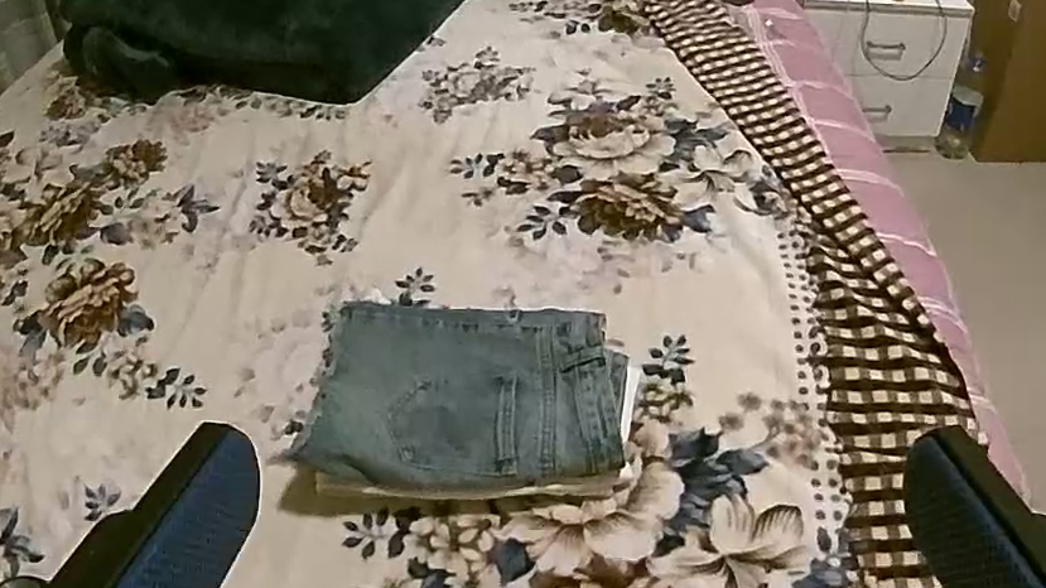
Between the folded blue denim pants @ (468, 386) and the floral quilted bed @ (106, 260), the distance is 695 mm.
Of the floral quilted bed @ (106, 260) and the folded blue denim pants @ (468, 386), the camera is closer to the folded blue denim pants.
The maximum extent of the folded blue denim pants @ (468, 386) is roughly 354 mm.
